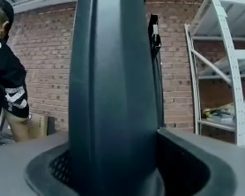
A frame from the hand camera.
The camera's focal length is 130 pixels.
please estimate depth for the black screen at pixel <110, 62>
Measure in feet. Format: JSON

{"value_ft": 0.2}

Which is further off, the point at <39, 31> or the point at <227, 111>? Format: JSON

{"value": "point at <39, 31>"}

Say whether the point at <36, 36> is located less than 9 feet from the camera that shot this. Format: JSON

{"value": true}

Between the black screen at pixel <110, 62> and the point at <49, 70>, how far is it in feet? Format: JSON

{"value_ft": 5.4}

